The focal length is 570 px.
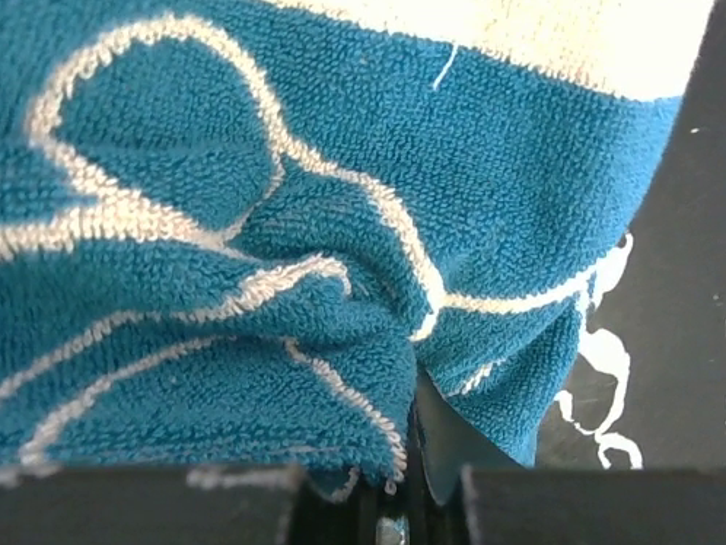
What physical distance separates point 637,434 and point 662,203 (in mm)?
77

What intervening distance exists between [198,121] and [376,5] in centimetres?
4.7

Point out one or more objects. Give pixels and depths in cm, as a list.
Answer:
- teal-blue towel (219, 230): 11.9 cm

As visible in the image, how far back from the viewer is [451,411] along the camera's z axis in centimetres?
10.1

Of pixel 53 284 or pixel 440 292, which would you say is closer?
pixel 53 284

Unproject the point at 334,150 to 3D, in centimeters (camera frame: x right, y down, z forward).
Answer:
(-0.6, -2.7, 13.0)

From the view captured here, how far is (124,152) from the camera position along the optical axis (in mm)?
113

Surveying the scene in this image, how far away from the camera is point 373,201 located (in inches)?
5.02

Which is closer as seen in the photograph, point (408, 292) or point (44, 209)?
point (44, 209)

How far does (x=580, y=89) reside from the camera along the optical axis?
0.415 feet

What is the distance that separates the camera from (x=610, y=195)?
13.0 centimetres

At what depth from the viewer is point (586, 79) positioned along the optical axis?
0.126 meters

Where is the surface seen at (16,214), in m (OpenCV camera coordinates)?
(-0.061, -0.010, 0.104)

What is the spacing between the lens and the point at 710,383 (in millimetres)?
187

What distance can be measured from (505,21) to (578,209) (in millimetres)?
46

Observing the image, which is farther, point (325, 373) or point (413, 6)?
point (413, 6)

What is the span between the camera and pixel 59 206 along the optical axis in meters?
0.105

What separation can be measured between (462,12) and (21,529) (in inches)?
5.13
